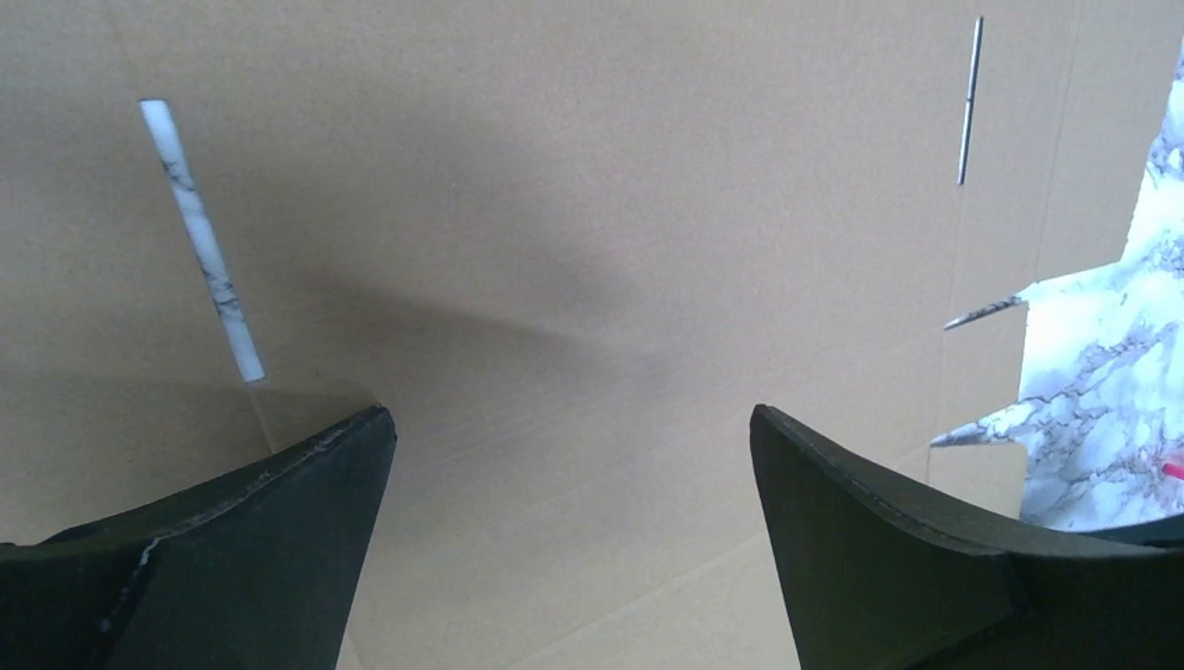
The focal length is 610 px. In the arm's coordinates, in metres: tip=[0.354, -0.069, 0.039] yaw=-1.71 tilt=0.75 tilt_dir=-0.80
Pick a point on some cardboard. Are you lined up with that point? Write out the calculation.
Cardboard: at (598, 222)
Where the gripper would land if lowered straight down: (528, 387)
Offset right in the image ≈ 0.022 m
Offset up in the image ≈ 0.044 m
Image right, in the arm's axes = (cos(yaw), sin(yaw)) = (cos(-1.71), sin(-1.71)) = (-0.139, -0.990)
Image up, in the arm's axes = (-sin(yaw), cos(yaw)) = (0.990, -0.139)
Move = offset right × image right + offset up × image up = 0.022 × (-0.139, -0.990) + 0.044 × (0.990, -0.139) = (0.041, -0.028) m
New position = tip + move = (0.354, -0.069) + (0.041, -0.028) = (0.395, -0.097) m
Distance to move = √(0.041² + (-0.028)²) = 0.050 m
Lined up (within 0.02 m)? 0.050 ≥ 0.02, so no
